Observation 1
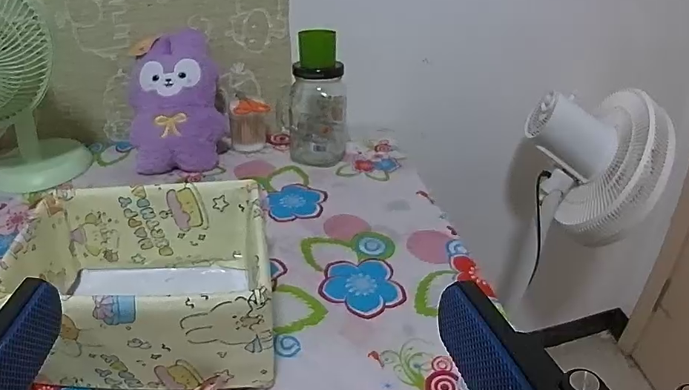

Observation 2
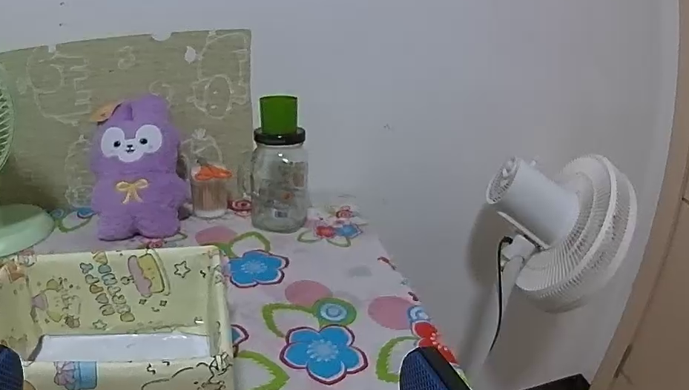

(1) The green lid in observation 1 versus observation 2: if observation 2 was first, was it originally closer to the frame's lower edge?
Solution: Yes
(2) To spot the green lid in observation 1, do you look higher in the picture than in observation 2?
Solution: Yes
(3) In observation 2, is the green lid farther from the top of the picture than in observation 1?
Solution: Yes
